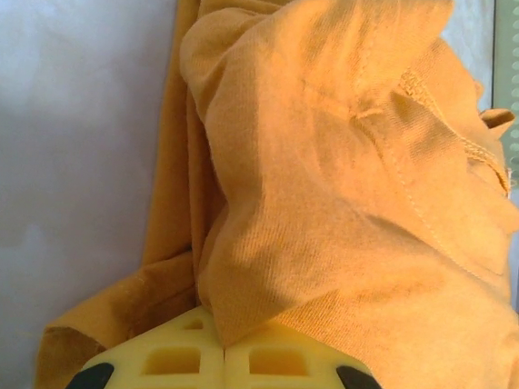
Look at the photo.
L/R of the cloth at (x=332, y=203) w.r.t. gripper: right
